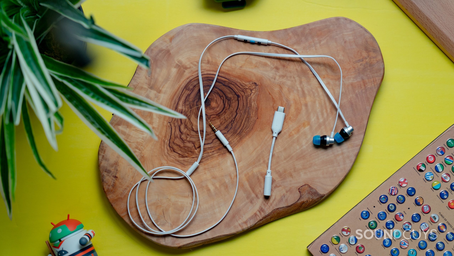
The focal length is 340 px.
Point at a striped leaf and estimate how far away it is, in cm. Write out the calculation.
Position in the image: (99, 126)
Opposite edges: (55, 80), (151, 180)
Size in pixels = √((151 − 55)² + (180 − 80)²) = 139 px
Actual size ≈ 13.5 cm
Distance from the camera = focal length × actual size / size in pixels = 340 × 13.5 / 139 = 33.0 cm
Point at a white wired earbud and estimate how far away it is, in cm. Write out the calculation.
Position in the image: (225, 142)
Opposite edges: (141, 230), (309, 55)
Size in pixels = √((309 − 141)² + (230 − 55)²) = 243 px
Actual size ≈ 32.0 cm
Distance from the camera = focal length × actual size / size in pixels = 340 × 32.0 / 243 = 44.8 cm
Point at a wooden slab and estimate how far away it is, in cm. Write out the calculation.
Position in the image: (244, 124)
Opposite edges: (108, 197), (380, 53)
Size in pixels = √((380 − 108)² + (197 − 53)²) = 308 px
Actual size ≈ 41.9 cm
Distance from the camera = focal length × actual size / size in pixels = 340 × 41.9 / 308 = 46.3 cm
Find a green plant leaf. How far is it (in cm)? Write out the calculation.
Position in the image: (106, 102)
Opposite edges: (52, 74), (155, 135)
Size in pixels = √((155 − 52)² + (135 − 74)²) = 120 px
Actual size ≈ 11.1 cm
Distance from the camera = focal length × actual size / size in pixels = 340 × 11.1 / 120 = 31.4 cm
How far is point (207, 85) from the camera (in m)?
0.471
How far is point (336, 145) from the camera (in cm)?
46.7
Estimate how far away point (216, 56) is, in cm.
47.7
